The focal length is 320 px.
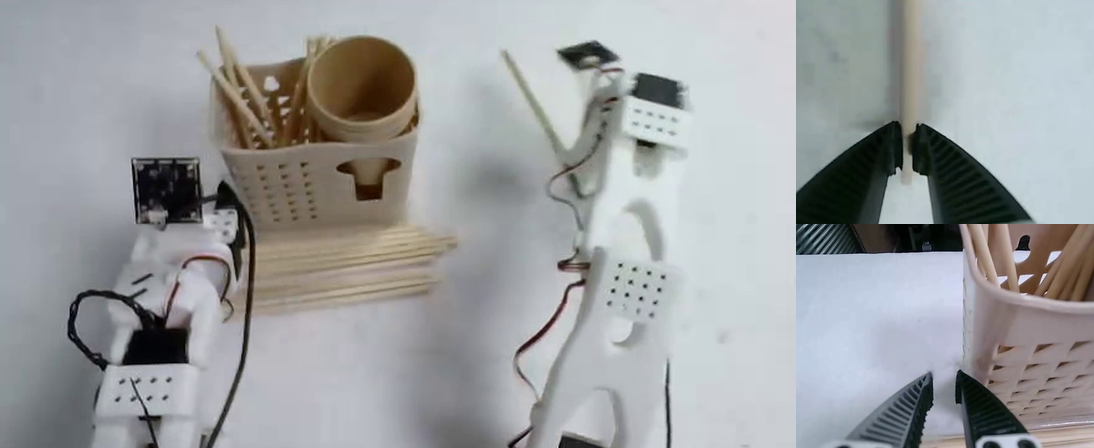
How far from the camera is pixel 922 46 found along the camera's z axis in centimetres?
14.2

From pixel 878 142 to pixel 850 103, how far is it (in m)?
0.04

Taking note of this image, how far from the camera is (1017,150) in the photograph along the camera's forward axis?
0.17 meters

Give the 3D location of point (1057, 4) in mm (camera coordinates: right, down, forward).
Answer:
(49, -46, 143)

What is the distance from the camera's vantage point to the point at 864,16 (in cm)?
13.1

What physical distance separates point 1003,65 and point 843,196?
0.305 feet

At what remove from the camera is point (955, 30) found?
142 millimetres

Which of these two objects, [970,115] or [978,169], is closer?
[978,169]

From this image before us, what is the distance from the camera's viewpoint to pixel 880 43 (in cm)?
13.7

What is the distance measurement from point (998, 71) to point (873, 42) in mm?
59

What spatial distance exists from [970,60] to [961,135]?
3.9cm

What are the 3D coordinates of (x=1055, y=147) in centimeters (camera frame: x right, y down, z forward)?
(5.7, 1.8, 17.3)

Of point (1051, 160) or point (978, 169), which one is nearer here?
point (978, 169)

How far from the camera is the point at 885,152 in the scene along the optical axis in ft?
0.38

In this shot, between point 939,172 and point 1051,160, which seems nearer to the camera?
point 939,172

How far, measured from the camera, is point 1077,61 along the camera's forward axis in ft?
0.51

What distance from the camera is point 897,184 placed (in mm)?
167

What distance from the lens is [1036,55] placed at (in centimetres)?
15.1

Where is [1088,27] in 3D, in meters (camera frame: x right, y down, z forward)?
(0.064, -0.038, 0.149)

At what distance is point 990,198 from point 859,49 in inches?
3.24

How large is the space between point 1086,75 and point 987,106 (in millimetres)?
48
